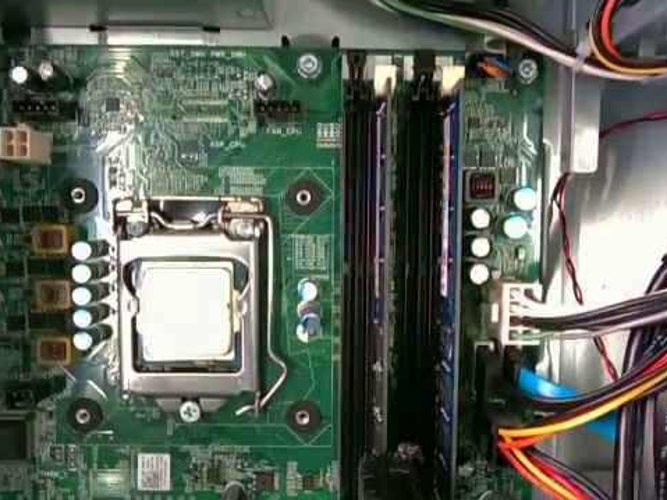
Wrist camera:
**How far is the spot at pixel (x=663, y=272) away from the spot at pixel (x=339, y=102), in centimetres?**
11.0 cm.

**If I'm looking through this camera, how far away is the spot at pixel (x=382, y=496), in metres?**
0.123 m.

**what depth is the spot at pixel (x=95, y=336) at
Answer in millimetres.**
184 mm.

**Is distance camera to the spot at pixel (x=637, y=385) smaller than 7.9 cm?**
No.

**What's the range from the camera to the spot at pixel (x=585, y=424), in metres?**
0.151 m.

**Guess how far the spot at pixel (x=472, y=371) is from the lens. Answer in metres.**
0.182 m.

